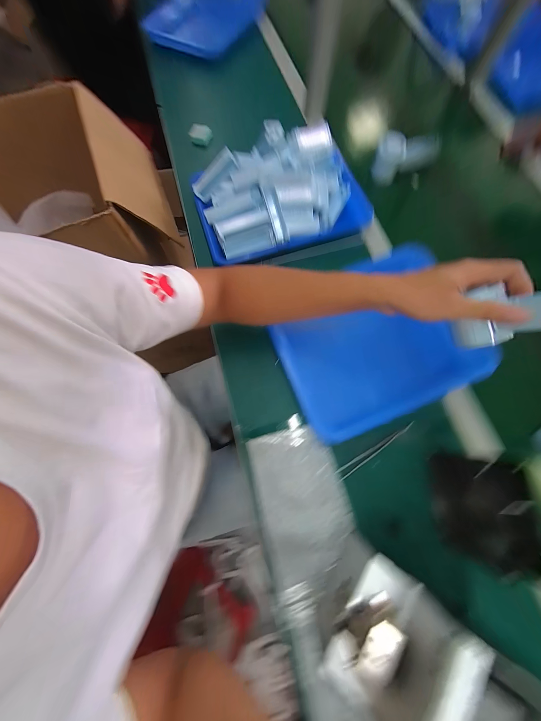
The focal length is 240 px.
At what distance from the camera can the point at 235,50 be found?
0.661 m

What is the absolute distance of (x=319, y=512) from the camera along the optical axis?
35.1cm

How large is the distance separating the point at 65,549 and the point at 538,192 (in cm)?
108.8

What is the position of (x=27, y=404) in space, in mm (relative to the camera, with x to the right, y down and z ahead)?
(-162, 29, 160)

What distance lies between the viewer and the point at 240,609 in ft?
2.771

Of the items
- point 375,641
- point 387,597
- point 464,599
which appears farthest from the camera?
point 464,599

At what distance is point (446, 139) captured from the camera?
2.172 feet

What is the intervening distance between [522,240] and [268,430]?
909mm

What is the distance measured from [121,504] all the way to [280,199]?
1.733 feet

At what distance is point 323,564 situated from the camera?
0.337 m

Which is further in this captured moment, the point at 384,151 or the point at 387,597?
the point at 384,151

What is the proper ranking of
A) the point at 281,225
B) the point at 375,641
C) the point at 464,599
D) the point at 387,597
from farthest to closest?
the point at 281,225
the point at 464,599
the point at 387,597
the point at 375,641

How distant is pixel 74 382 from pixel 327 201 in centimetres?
53.4

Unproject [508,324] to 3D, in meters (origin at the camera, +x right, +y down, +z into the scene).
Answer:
(0.236, -0.036, 0.238)

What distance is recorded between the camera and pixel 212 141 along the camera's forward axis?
587mm

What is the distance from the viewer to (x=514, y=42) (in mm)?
588

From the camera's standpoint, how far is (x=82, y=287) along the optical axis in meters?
0.187

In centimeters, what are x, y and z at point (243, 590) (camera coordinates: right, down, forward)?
(-9.8, 84.3, 87.8)

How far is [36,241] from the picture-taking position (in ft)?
0.603

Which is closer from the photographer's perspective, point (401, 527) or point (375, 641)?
point (375, 641)

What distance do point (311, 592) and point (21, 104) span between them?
1.112 meters

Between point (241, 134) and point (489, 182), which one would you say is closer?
point (489, 182)

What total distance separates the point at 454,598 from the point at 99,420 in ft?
1.496
